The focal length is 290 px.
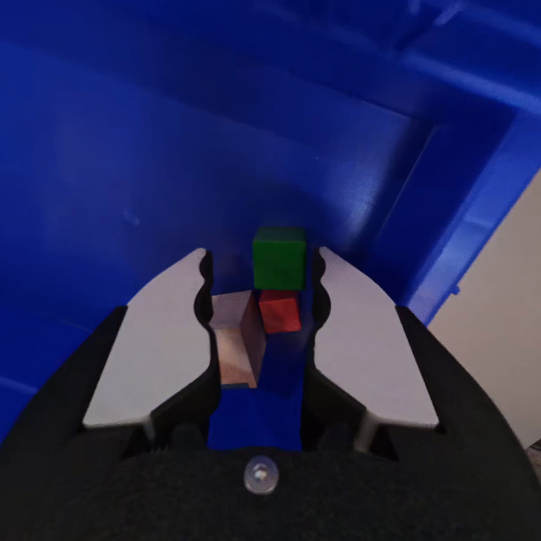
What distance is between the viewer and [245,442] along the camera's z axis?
171mm

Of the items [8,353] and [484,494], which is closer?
[484,494]

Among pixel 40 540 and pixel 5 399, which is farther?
pixel 5 399

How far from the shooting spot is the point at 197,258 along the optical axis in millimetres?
115

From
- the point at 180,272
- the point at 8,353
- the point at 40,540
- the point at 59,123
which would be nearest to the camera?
the point at 40,540

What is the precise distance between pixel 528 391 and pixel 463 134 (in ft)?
0.560

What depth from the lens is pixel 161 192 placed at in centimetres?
15.7

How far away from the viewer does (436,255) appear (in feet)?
0.348

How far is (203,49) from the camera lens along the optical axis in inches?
5.07

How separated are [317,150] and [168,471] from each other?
5.34 inches

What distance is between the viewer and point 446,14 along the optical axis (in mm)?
62

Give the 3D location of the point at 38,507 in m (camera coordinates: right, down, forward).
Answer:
(-0.039, 0.039, 0.047)

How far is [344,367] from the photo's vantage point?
72mm

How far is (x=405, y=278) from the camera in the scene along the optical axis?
0.117m

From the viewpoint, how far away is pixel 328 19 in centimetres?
7.8

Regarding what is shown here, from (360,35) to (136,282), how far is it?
0.543 ft

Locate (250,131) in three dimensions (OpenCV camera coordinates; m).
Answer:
(-0.009, -0.067, 0.140)

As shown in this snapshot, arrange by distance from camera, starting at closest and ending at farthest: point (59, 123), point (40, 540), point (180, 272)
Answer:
point (40, 540) < point (180, 272) < point (59, 123)

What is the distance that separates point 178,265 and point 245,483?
8.0 cm

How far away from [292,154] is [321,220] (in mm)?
36

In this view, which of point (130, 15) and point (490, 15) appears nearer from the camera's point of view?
point (490, 15)

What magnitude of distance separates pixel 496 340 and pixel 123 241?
8.95 inches

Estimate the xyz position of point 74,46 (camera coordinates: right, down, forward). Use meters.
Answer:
(-0.090, -0.104, 0.133)
